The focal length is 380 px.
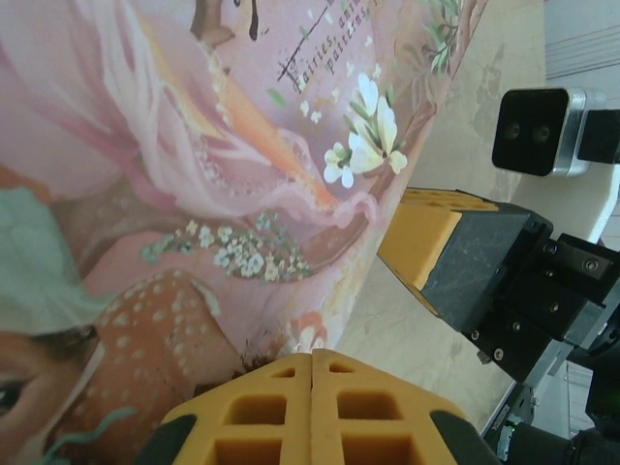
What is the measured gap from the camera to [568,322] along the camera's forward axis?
0.15 meters

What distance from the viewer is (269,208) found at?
9.0cm

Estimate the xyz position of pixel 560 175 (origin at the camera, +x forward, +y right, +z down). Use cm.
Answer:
(17.8, 12.0, -2.7)

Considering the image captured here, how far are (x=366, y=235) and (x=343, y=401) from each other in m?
0.06

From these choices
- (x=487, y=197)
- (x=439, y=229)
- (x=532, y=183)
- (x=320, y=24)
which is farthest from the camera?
(x=487, y=197)

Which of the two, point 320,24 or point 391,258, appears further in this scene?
point 391,258

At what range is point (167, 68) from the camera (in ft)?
0.23

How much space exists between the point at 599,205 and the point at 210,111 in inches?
7.09

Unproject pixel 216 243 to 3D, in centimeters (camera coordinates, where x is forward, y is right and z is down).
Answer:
(8.1, -1.9, 0.2)

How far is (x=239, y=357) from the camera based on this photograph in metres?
0.09

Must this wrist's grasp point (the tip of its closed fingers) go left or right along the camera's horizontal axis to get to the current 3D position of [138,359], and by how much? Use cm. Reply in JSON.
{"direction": "left", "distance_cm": 3.4}

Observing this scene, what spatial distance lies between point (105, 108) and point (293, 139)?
0.04m

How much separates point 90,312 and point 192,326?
19mm

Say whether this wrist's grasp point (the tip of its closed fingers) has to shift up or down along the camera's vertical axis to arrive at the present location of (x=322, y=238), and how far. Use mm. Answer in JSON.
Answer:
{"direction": "up", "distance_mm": 33}

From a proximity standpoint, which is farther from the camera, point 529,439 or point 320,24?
point 529,439

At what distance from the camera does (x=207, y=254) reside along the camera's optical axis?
80mm

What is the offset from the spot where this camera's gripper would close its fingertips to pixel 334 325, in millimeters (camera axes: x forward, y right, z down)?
(19, 6, -7)

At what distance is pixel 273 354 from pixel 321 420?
3.5cm

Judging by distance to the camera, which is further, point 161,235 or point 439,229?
point 439,229

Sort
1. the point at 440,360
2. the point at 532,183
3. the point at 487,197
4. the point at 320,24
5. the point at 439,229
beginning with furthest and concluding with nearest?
the point at 487,197
the point at 440,360
the point at 532,183
the point at 439,229
the point at 320,24

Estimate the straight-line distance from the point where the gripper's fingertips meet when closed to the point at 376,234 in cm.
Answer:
4.7

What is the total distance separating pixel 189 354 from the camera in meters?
0.08

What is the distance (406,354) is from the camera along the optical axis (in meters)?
0.29

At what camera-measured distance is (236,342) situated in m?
0.09

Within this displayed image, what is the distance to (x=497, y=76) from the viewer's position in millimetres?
392

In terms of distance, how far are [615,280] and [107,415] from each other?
180 millimetres

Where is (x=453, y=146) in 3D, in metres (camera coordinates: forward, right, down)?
(0.331, 0.129, -0.075)
